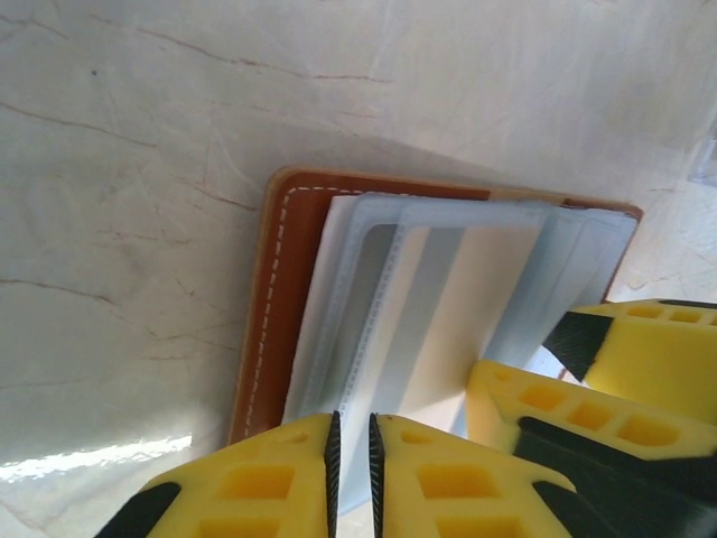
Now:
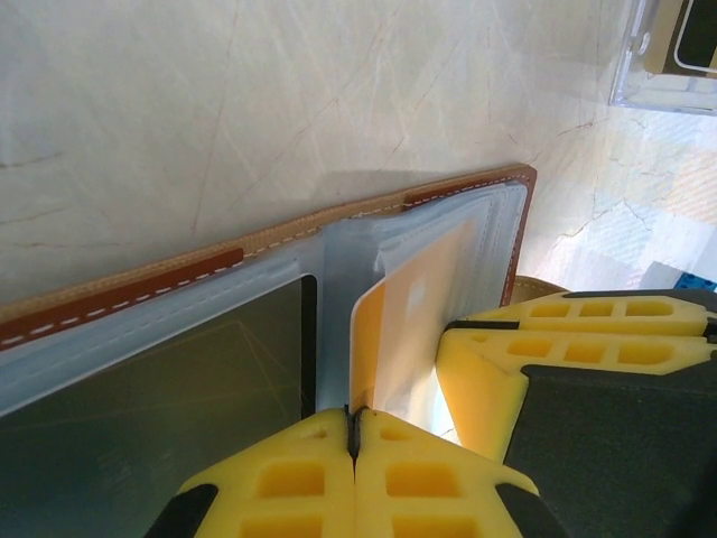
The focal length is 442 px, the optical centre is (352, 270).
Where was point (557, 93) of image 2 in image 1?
[655, 155]
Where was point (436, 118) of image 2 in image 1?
[576, 142]
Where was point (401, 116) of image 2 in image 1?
[558, 131]
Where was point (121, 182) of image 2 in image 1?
[408, 112]
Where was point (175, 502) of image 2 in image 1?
on the gripper
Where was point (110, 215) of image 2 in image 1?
[394, 132]
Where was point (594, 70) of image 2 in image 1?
[684, 145]
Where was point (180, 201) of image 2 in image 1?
[428, 139]
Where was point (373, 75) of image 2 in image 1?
[552, 95]
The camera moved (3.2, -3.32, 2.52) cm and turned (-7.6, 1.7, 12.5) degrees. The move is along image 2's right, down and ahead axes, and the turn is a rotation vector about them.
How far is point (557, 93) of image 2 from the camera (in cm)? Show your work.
In image 1: (655, 155)
Lens distortion: small
Without the rotation = (655, 155) rotated by (7.6, -1.7, -12.5) degrees = (613, 28)
Parallax in y = 28 - 93 = -65 px
Pixels from centre = 28 - 270 = -242 px
Depth = (focal length * move down - pixels from centre * move ahead) / parallax = (442 * (-3.32) - (-242) * 2.52) / (-65) = (-1467.44 - (-609.84)) / (-65) = -857.6 / (-65) = 13.2 cm
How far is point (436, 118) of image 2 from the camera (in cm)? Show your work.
In image 1: (576, 142)
Lens distortion: small
Without the rotation = (576, 142) rotated by (7.6, -1.7, -12.5) degrees = (531, 31)
Parallax in x = 531 - 436 = 95 px
Pixels from centre = 531 - 352 = 179 px
Depth = (focal length * move right - pixels from centre * move ahead) / parallax = (442 * 3.2 - 179 * 2.52) / 95 = (1414.4 - 451.08) / 95 = 963.32 / 95 = 10.1 cm
